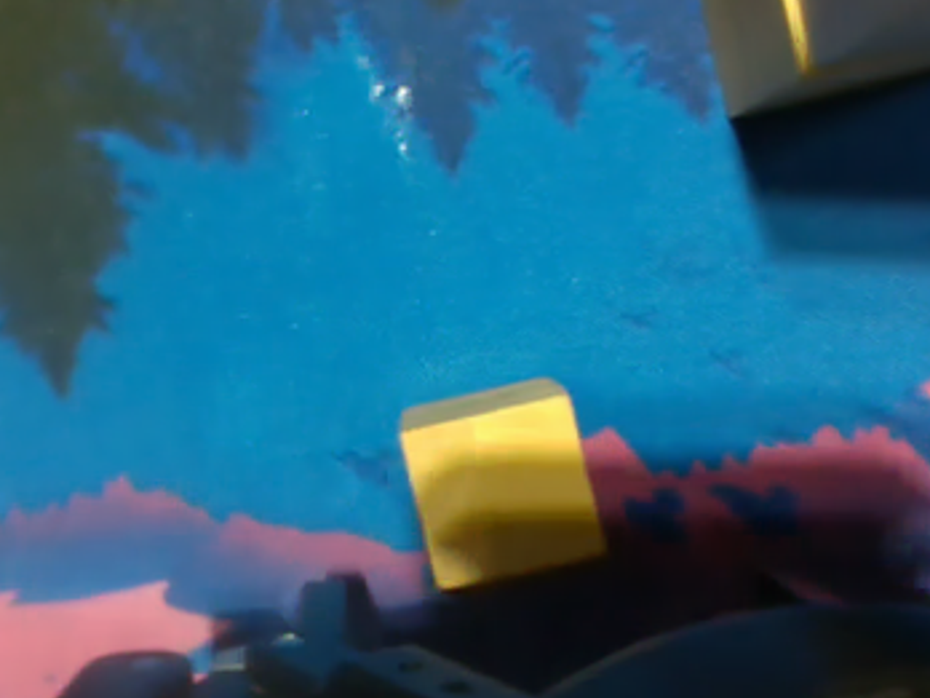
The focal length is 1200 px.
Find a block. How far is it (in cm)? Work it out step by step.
Pixel: (495, 458)
Edge pixels: (418, 503), (584, 463)
Size in pixels = √((584 − 418)² + (503 − 463)²) = 171 px
Physical size ≈ 2.9 cm
Depth = focal length × physical size / size in pixels = 1200 × 2.9 / 171 = 20.4 cm
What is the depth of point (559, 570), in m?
0.24
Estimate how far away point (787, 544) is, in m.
0.23
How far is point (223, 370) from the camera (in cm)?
23.9
